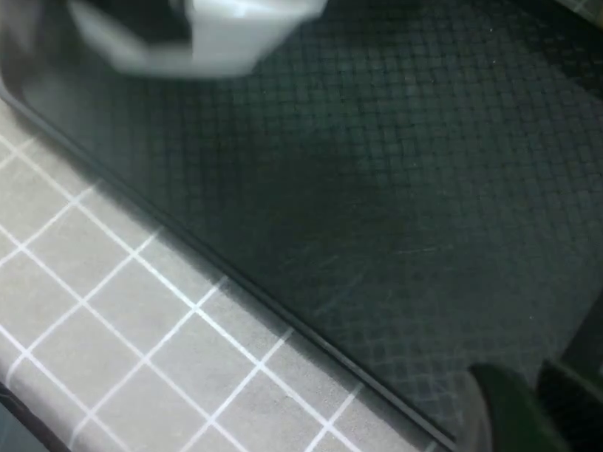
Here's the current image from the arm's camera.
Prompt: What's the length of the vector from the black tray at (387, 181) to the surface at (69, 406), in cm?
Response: The distance is about 22.2 centimeters.

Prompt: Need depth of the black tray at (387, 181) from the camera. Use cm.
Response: Looks like 41.2 centimeters.

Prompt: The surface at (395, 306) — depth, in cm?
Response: I'd say 37.9 centimeters.

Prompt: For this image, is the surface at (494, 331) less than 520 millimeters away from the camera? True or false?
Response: true

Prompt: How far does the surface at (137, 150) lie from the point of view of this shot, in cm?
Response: The depth is 40.1 centimeters.

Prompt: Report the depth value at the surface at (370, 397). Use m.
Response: Roughly 0.358 meters.

